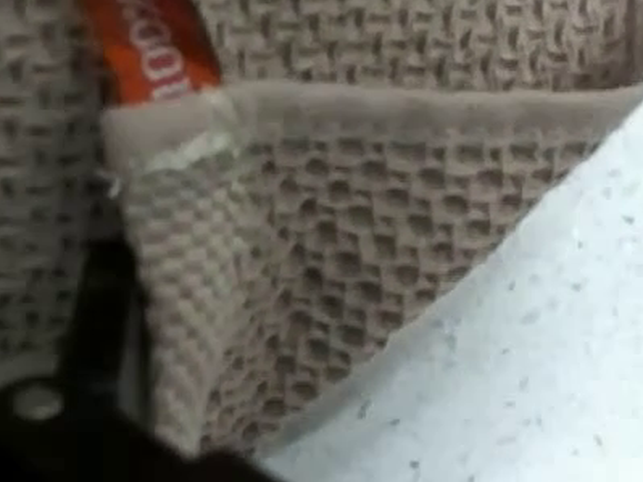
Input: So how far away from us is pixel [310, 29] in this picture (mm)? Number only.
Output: 168
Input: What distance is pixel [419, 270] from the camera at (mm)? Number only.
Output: 182
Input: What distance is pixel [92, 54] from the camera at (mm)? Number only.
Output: 148
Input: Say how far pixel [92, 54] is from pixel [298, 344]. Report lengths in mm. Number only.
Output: 57
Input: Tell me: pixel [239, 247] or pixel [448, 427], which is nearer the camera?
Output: pixel [239, 247]
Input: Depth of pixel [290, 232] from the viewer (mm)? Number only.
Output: 172
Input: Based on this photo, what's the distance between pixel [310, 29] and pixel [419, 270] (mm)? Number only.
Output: 41
